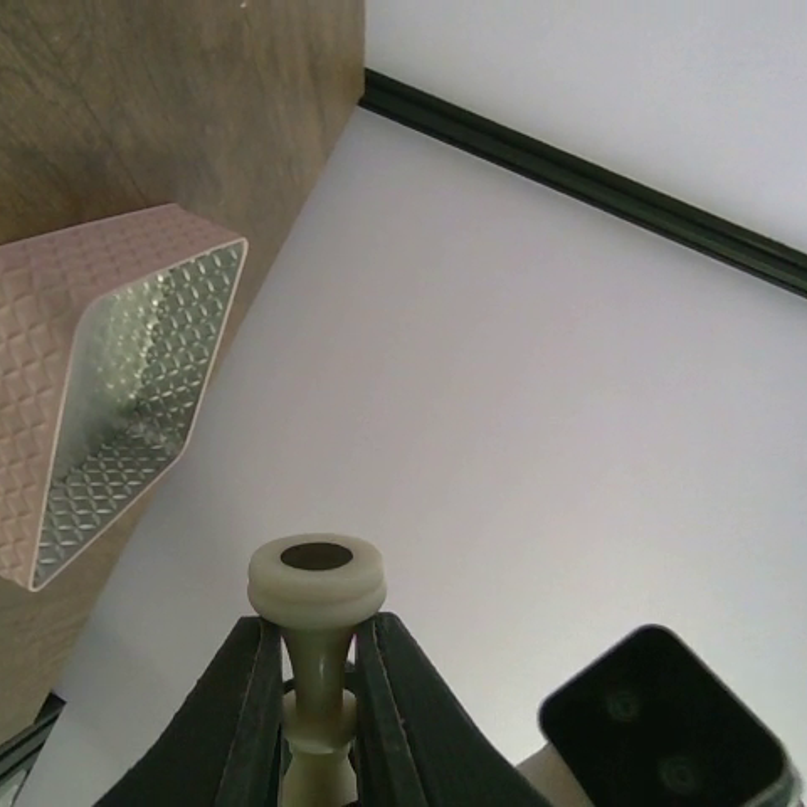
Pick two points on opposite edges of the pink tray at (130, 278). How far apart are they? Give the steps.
Physical size ≈ 19.3 cm
Opposite edges: (10, 579), (126, 216)
Size in pixels = √((126 - 10)² + (579 - 216)²) = 381 px
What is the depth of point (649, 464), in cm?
67.4
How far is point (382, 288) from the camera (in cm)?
71.1
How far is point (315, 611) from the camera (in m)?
0.082
